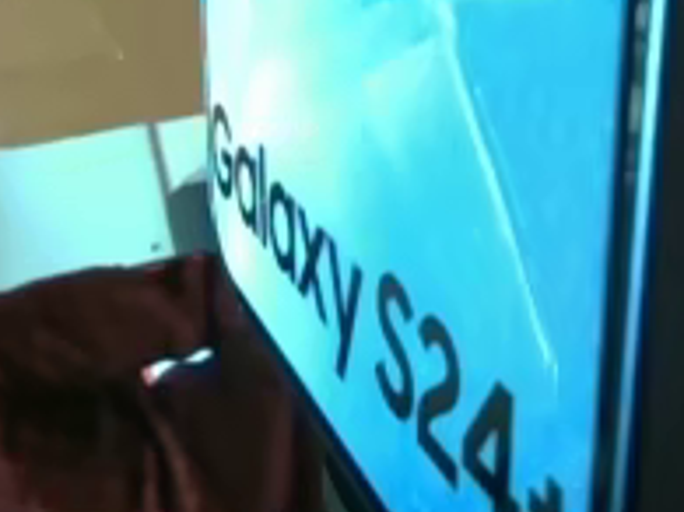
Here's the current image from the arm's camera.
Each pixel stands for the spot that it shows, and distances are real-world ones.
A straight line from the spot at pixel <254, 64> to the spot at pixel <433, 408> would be 38 millimeters long.
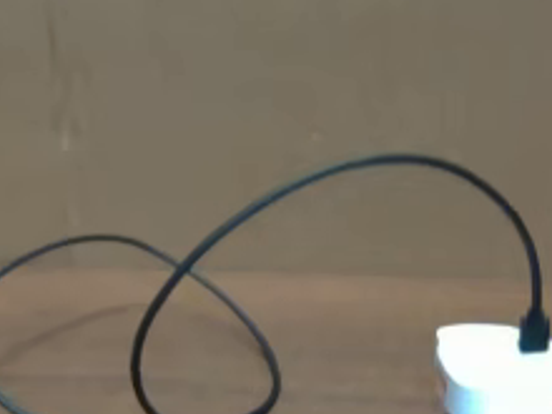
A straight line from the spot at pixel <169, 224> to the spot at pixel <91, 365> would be 157 millimeters long.
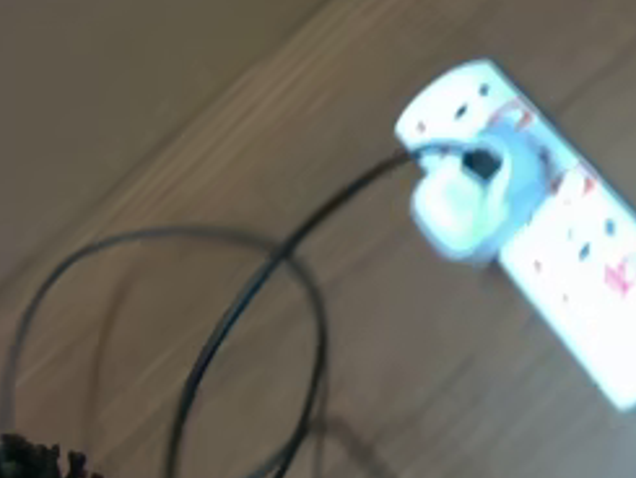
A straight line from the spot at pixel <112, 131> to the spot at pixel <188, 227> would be 78 millimeters long.
